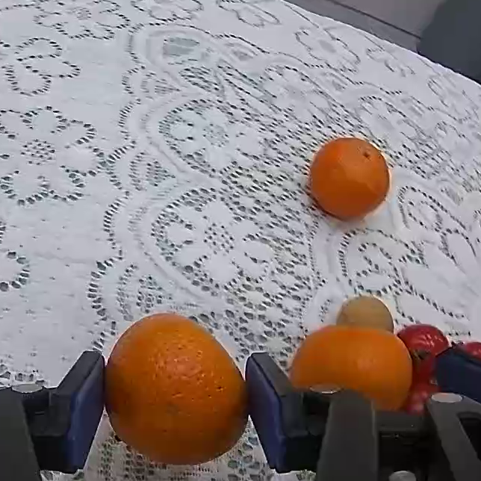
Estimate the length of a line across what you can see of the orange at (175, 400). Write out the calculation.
Physical size ≈ 3.9 cm
Opposite edges: (175, 314), (175, 463)
Size in the image = 463 − 314 = 149 px
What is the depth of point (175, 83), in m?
0.329
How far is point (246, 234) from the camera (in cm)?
26.9
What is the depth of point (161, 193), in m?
0.268
